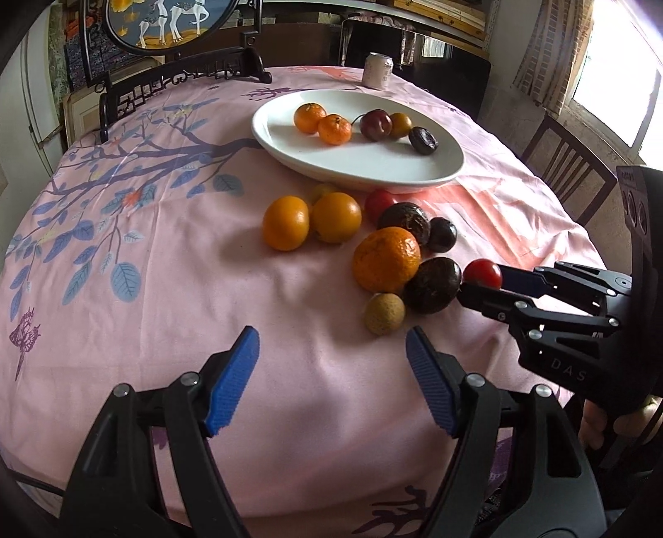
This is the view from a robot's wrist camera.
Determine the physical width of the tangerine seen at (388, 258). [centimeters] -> 4.5 cm
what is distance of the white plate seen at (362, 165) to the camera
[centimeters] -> 25.1 cm
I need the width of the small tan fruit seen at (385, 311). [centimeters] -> 2.4 cm
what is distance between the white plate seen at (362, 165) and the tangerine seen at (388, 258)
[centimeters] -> 14.6 cm
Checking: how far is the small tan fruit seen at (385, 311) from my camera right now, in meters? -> 0.140 m
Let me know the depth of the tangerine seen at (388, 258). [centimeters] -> 14.3 cm
